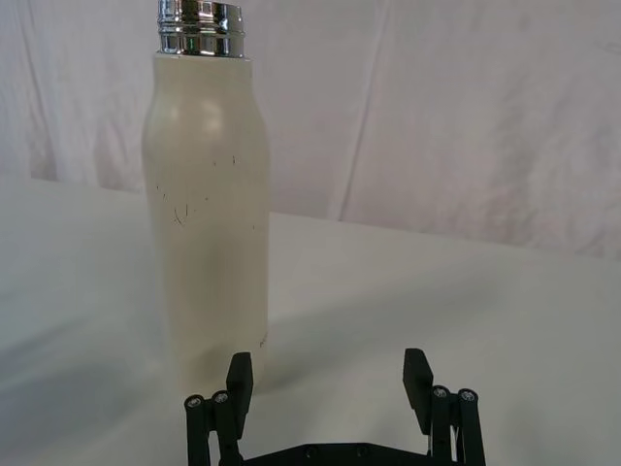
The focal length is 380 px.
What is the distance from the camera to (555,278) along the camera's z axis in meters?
0.43

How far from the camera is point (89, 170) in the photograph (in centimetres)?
66.4

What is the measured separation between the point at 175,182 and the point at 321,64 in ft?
1.30

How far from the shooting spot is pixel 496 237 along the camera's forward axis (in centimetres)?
55.7

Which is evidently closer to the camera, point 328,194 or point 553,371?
point 553,371

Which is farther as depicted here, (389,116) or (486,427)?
(389,116)

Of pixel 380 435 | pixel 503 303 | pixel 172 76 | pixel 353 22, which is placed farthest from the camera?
pixel 353 22

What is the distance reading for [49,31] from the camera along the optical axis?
1.908ft

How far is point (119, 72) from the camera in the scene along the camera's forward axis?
583 mm

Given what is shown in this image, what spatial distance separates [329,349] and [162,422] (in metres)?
0.13

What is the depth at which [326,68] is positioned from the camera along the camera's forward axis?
0.51 m

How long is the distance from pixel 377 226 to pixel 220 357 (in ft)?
1.14

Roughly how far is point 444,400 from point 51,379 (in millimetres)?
254

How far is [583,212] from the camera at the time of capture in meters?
0.52

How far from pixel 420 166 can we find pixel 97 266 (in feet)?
1.39

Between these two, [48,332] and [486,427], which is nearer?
[486,427]

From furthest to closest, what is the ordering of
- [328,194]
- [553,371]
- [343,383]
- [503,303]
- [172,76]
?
[328,194] > [503,303] > [553,371] > [343,383] > [172,76]

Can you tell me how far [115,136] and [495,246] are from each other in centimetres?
60.6

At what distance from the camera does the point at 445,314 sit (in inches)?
13.85

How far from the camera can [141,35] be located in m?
0.55

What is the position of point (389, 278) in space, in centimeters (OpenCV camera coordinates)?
(8.0, 4.1, 40.5)

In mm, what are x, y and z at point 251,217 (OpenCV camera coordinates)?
(-33, -11, 202)

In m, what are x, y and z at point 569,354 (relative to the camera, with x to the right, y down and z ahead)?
(0.209, 0.095, 0.310)
